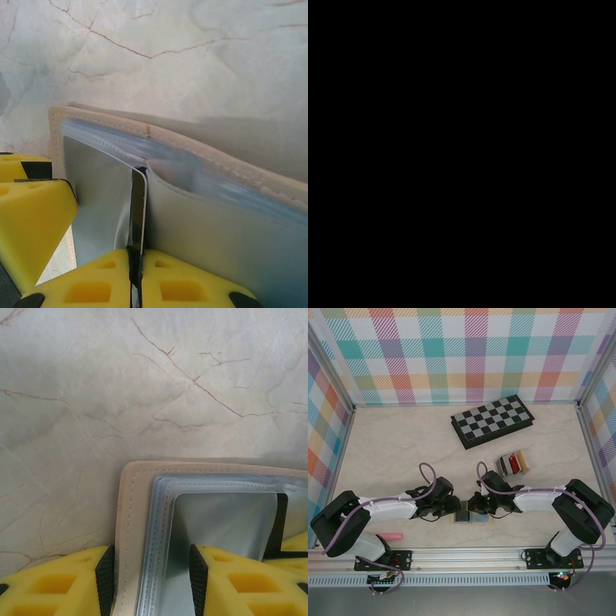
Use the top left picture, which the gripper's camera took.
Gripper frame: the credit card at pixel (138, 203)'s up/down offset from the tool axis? Up 1.8 cm
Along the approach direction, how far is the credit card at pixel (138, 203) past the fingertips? 1.0 cm
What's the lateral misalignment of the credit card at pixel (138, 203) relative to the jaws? Right 0.1 cm
